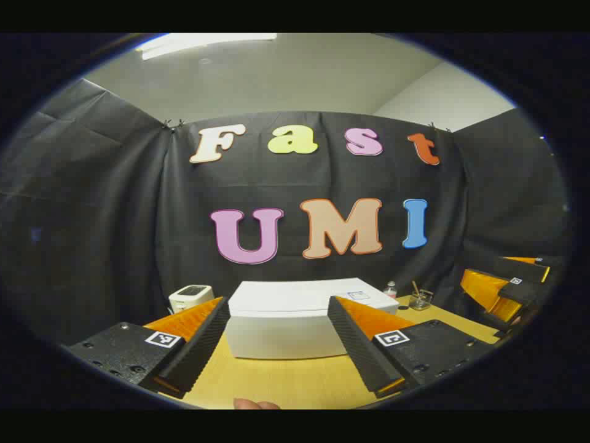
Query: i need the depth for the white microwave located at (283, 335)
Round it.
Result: Roughly 35cm
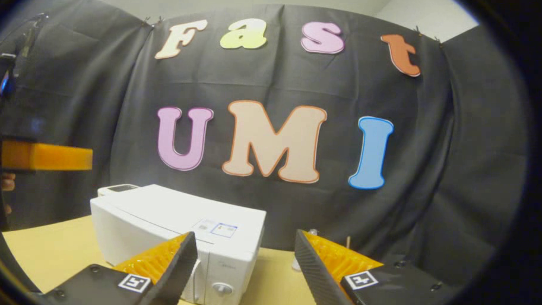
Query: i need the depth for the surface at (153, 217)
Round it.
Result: Roughly 34cm
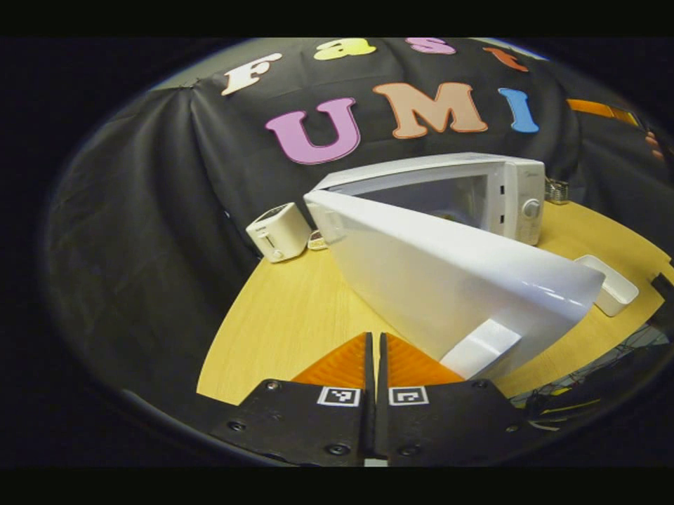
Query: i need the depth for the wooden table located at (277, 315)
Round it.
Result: Roughly 43cm
